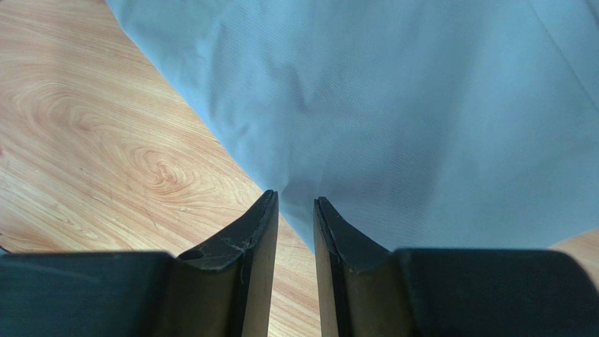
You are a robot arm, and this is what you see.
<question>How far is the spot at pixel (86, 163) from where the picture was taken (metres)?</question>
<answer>Around 0.229 metres</answer>
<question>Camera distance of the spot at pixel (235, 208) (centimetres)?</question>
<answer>Around 18.4 centimetres</answer>
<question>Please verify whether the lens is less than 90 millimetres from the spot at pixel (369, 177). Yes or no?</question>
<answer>No</answer>
